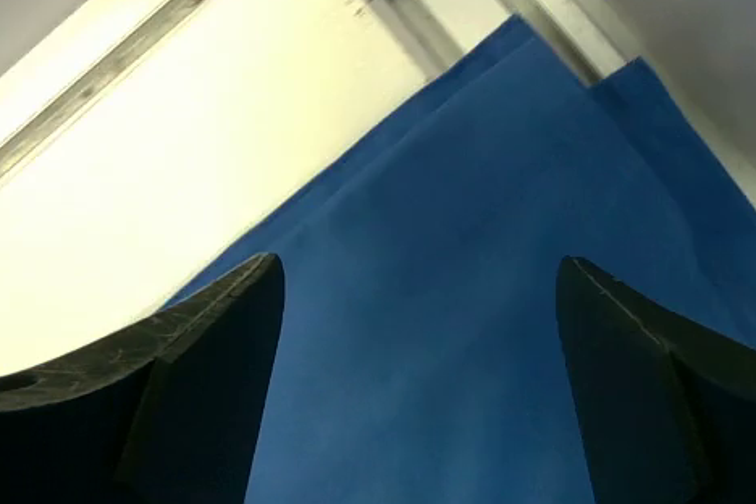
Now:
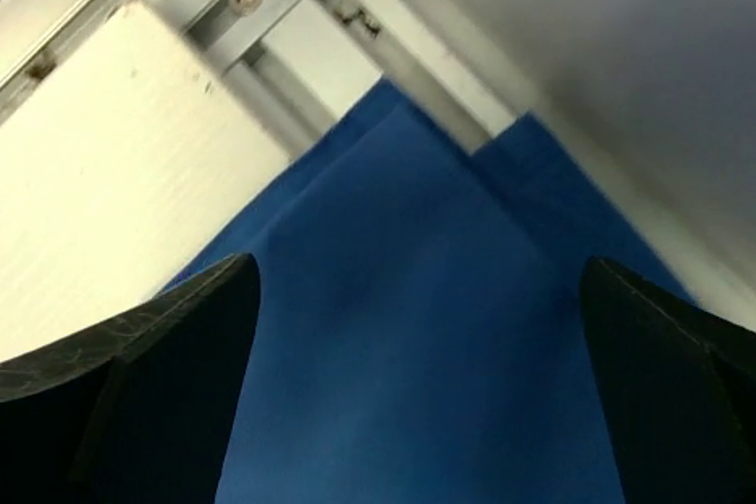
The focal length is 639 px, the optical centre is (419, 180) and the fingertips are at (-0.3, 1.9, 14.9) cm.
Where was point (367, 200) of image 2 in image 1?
[491, 120]
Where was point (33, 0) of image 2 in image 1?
out of view
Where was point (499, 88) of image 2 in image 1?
[611, 35]
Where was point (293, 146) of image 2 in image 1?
[425, 71]
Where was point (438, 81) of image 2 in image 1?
[557, 25]
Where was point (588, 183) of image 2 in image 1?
[689, 127]
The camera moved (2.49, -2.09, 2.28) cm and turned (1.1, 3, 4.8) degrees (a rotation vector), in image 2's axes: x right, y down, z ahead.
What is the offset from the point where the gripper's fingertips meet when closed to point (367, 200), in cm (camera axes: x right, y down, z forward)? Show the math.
Match in image 1: (491, 120)
Lens distortion: small
Without the rotation = (491, 120) rotated by (-1.1, -3, -4.8) degrees = (453, 128)
Parallax in x = 453 - 367 = 86 px
Pixels from centre = 453 - 419 = 34 px
Depth = (focal length · move right - pixels from centre · move ahead) / parallax = (639 · 2.49 - 34 · 2.28) / 86 = (1591.11 - 77.52) / 86 = 1513.59 / 86 = 17.6 cm
Right of the camera = (x - centre x) · depth / focal length = (367 - 419) · 17.6 / 639 = -1.4 cm
Down from the camera = (y - centre y) · depth / focal length = (200 - 180) · 17.6 / 639 = 0.6 cm
From the fingertips = (right, down, depth) - fingertips = (-1.4, 0.6, 17.6) - (-0.3, 1.9, 14.9) = (-1.1, -1.3, 2.7) cm
Between the fingers? no
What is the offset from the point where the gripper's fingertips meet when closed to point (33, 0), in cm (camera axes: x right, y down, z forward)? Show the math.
Match in image 1: out of view, so can't triangulate
Estimated depth ≈ 19.8 cm
Right of the camera ≈ -12.2 cm
Down from the camera ≈ -5.6 cm
From the fingertips = (right, down, depth) - fingertips = (-12.2, -5.6, 19.8) - (-0.3, 1.9, 14.9) = (-11.9, -7.5, 4.9) cm
Between the fingers? no
